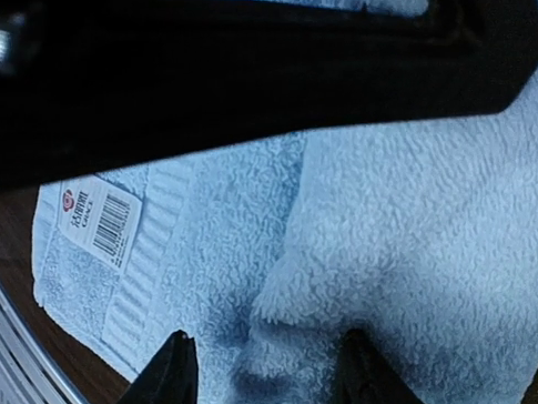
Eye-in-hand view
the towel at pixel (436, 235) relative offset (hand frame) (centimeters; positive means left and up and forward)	-3.4, 4.3, -0.7
